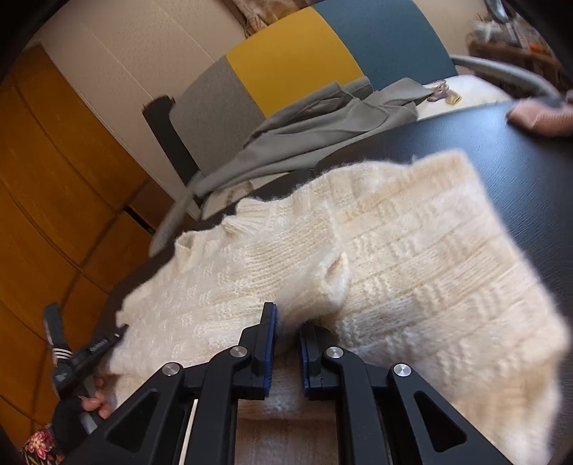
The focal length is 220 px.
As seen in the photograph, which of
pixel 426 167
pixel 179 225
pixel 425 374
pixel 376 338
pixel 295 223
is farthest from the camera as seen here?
pixel 179 225

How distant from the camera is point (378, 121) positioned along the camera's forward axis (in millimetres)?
428

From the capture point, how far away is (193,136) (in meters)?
0.786

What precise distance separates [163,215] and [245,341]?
1468mm

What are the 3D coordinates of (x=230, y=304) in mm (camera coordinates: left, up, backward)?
(38, -37, -143)

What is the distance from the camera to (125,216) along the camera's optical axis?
3.256 ft

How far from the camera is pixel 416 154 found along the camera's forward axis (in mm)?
179

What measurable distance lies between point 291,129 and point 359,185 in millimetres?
553

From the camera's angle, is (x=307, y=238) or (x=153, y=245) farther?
(x=153, y=245)

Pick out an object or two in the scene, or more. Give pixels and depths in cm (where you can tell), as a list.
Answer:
- grey garment (322, 125): 55.5 cm
- pinkish cloth (541, 118)
- sweater (412, 250): 9.3 cm

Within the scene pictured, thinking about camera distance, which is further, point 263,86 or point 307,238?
point 263,86

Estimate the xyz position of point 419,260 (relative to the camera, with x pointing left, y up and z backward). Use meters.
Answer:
(-0.061, -0.005, -0.088)

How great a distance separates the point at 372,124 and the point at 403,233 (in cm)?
47.2

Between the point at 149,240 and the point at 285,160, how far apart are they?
98.7 centimetres

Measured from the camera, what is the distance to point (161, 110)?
80.3cm

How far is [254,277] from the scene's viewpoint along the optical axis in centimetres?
14.6

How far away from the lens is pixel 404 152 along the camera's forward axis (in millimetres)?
192

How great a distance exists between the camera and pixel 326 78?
0.556 meters
